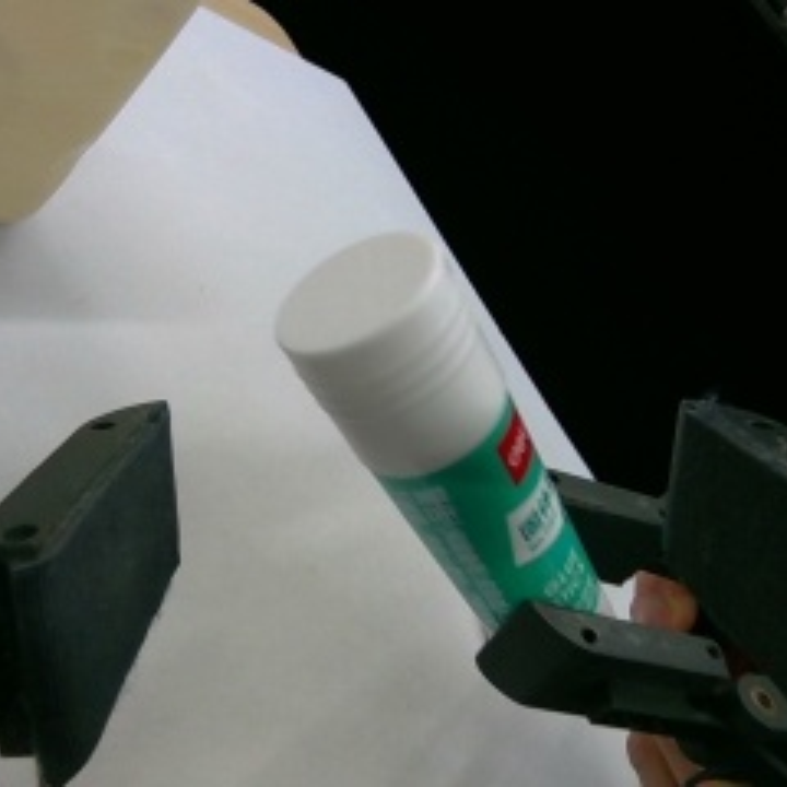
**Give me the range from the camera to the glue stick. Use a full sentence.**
Measured from the camera, the glue stick is 9.0 centimeters away.

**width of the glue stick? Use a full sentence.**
Width-wise, the glue stick comes in at 2.4 centimeters.

